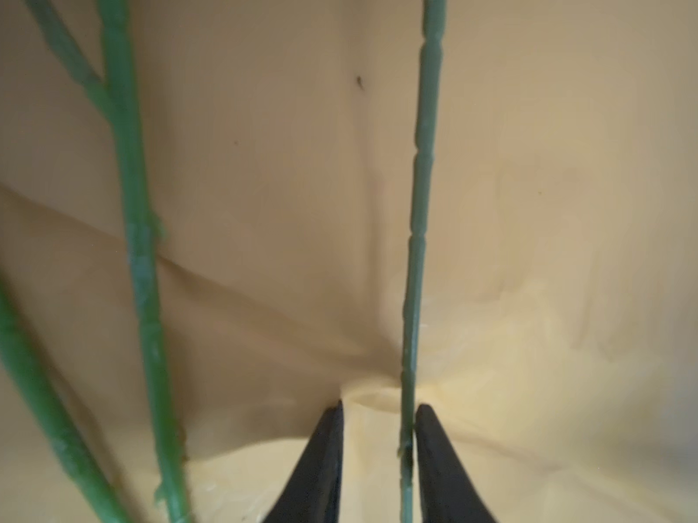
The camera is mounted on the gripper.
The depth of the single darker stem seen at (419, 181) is 84 mm.
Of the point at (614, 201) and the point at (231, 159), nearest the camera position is the point at (231, 159).
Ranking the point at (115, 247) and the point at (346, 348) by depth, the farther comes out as the point at (346, 348).
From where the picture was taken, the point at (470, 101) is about 82 mm away.
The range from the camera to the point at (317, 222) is 78 mm.
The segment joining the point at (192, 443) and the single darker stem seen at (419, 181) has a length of 92 mm.
